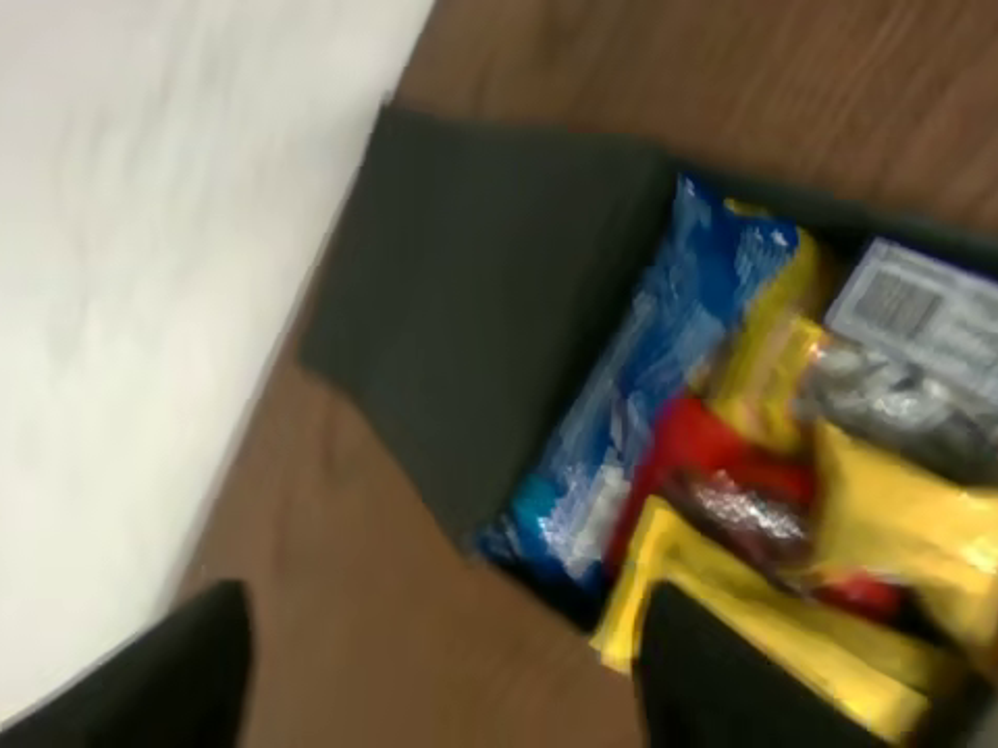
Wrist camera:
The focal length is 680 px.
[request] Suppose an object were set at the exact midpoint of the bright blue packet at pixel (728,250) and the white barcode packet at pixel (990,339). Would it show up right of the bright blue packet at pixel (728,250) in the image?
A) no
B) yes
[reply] B) yes
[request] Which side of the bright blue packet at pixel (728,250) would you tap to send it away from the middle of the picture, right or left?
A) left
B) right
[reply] A) left
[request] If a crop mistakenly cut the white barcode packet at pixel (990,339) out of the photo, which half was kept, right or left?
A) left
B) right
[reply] A) left
